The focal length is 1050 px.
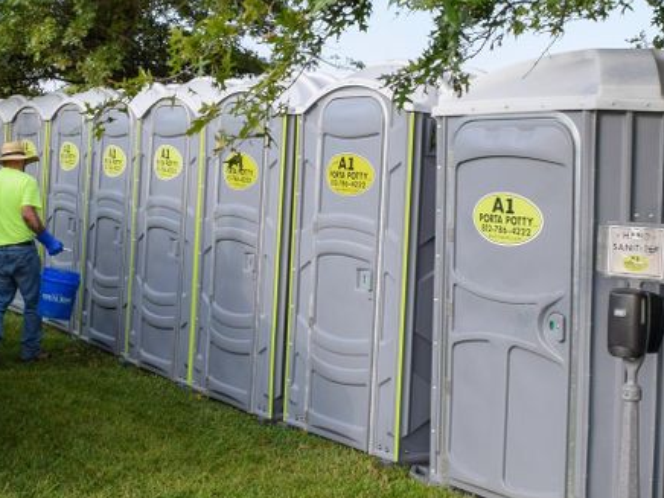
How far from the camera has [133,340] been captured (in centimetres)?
875

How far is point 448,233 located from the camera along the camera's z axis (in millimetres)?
5527

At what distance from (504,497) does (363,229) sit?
5.70 ft

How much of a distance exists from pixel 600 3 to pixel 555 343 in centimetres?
224

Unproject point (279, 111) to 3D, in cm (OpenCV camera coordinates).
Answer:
(-33, -85, 647)

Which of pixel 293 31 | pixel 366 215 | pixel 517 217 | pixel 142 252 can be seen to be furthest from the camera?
pixel 142 252

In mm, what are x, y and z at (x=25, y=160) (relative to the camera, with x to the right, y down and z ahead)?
(-2546, -733, 8629)

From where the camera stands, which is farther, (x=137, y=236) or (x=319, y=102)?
(x=137, y=236)

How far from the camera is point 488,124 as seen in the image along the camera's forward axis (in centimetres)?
528

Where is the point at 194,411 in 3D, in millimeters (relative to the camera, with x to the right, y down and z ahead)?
(-937, 1101, 7173)

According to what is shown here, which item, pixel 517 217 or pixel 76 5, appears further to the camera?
pixel 76 5

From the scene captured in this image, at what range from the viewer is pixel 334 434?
6493 mm

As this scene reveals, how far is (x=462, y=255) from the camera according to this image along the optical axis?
546cm

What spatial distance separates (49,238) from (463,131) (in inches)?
174

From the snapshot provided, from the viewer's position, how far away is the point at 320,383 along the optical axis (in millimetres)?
6585

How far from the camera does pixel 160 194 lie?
8300 millimetres

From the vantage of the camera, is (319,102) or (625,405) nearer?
(625,405)

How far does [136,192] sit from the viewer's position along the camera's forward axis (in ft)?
28.4

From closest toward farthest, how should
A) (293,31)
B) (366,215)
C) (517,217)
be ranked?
(293,31)
(517,217)
(366,215)

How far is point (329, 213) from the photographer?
6443 mm

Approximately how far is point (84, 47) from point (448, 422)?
1021cm

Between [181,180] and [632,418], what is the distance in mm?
4412

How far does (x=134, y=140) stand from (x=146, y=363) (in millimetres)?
1833
